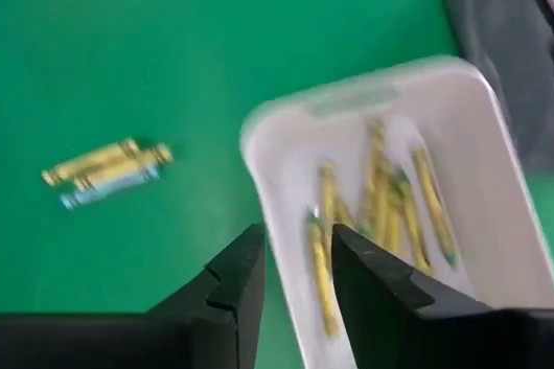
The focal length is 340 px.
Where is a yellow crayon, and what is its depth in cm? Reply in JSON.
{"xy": [118, 151], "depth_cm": 26.4}
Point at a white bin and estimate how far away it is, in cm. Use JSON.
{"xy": [303, 130], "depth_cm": 22.7}
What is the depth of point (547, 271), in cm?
17.7
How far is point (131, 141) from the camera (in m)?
0.266
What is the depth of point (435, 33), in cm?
26.7
